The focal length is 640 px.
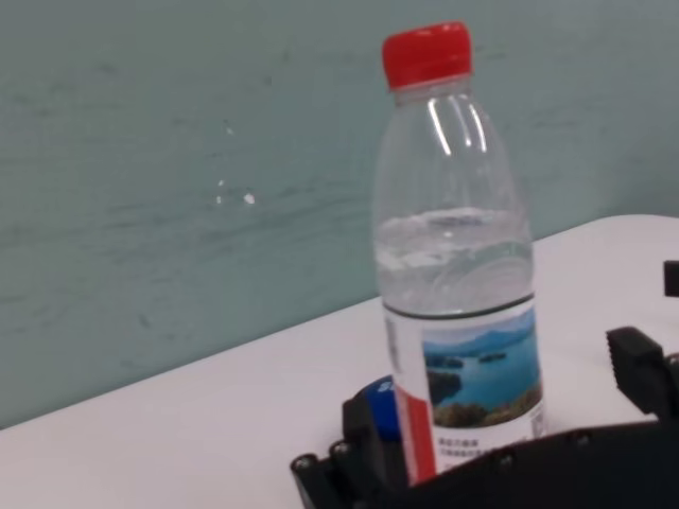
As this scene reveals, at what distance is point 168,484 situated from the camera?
1.239 ft

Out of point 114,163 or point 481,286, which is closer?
point 481,286

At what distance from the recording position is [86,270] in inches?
18.98

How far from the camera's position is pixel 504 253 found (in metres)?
0.233

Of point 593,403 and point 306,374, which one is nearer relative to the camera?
point 593,403

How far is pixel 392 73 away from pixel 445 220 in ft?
0.190

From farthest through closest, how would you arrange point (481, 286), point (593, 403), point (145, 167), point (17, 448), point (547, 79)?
point (547, 79), point (145, 167), point (17, 448), point (593, 403), point (481, 286)

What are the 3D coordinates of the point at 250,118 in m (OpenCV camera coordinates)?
(-0.079, -0.122, 0.524)

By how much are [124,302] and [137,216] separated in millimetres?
68

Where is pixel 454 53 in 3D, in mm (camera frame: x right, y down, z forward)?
(38, -77, 231)

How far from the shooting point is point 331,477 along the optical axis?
0.524 feet

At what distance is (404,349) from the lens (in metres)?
0.246

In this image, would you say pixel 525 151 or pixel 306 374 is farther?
pixel 525 151

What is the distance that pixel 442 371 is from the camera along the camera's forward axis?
0.239 metres

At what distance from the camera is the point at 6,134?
0.437m

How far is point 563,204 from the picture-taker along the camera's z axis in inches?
29.03

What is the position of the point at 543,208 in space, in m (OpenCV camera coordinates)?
(0.221, -0.066, 0.721)

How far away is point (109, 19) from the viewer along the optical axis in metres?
0.455

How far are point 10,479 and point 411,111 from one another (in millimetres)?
350

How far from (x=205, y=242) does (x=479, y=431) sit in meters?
0.338

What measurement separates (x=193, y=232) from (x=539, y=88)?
40.1 centimetres

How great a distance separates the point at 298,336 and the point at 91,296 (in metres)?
0.171

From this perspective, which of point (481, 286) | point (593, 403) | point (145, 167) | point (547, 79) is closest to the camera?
point (481, 286)
